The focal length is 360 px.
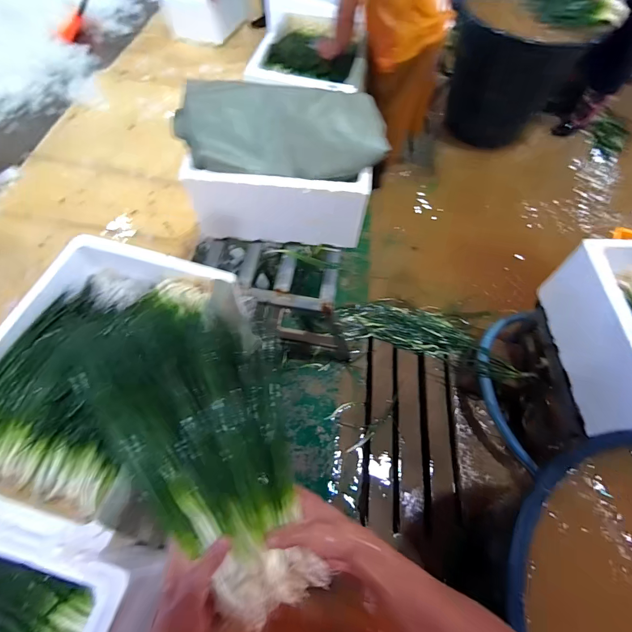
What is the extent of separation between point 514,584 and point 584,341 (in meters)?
0.743

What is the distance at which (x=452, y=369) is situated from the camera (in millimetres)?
1612

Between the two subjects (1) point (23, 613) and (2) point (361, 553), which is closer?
(2) point (361, 553)

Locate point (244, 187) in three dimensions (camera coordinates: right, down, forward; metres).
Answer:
(-0.234, -0.428, 1.169)

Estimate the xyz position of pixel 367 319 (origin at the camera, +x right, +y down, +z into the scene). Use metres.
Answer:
(0.249, 0.011, 1.705)

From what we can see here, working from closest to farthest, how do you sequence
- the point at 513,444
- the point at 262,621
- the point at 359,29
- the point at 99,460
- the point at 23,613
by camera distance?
the point at 262,621, the point at 99,460, the point at 23,613, the point at 513,444, the point at 359,29

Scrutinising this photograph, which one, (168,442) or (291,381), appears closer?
(168,442)

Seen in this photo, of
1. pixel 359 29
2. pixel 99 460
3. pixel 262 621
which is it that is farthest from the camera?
pixel 359 29

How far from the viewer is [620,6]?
1.751 meters

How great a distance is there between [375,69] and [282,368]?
4.445 ft

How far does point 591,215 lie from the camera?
76.15 inches

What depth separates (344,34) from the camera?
144.3 cm

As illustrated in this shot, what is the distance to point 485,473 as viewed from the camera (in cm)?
139.9

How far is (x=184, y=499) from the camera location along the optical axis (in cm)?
47.7

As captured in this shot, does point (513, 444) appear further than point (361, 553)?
Yes

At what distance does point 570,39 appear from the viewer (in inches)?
63.86

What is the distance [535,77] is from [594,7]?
59.4cm

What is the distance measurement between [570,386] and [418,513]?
2.269ft

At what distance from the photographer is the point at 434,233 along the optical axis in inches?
77.24

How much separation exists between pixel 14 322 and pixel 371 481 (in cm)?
123.9

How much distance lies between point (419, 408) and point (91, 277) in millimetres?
1289

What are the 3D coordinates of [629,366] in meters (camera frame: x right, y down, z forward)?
(0.825, 0.131, 0.923)

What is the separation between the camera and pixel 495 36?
1.716 meters
